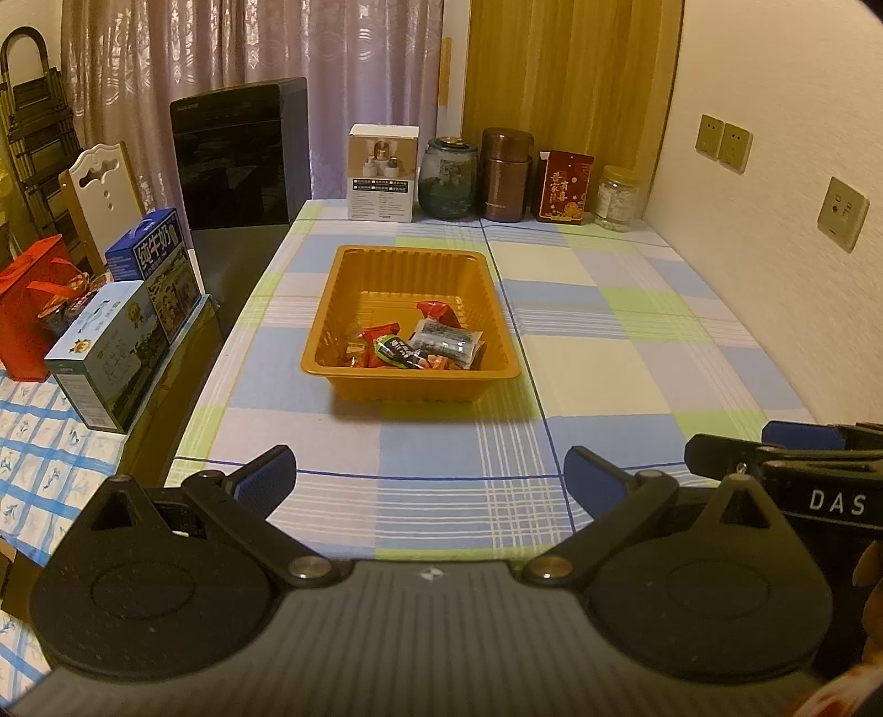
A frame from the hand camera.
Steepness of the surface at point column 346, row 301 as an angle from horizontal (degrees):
71°
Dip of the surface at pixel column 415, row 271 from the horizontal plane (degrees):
76°
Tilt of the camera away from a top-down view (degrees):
48°
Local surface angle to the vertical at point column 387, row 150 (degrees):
0°
